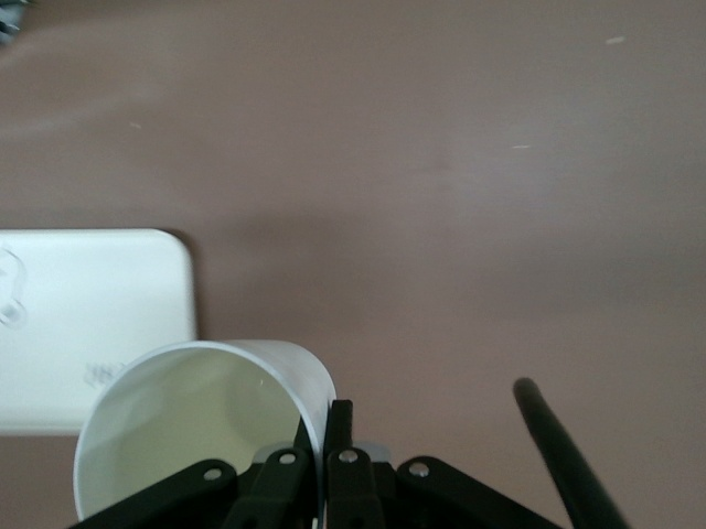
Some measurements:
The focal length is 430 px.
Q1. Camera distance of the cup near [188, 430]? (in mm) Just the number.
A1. 176

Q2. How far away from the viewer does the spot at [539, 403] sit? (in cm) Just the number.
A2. 42.3

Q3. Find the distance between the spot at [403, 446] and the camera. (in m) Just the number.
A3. 0.458

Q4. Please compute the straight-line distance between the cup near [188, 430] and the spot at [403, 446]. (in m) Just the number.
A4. 0.332

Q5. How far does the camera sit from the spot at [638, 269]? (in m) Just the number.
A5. 0.422

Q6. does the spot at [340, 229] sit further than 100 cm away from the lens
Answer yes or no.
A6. no

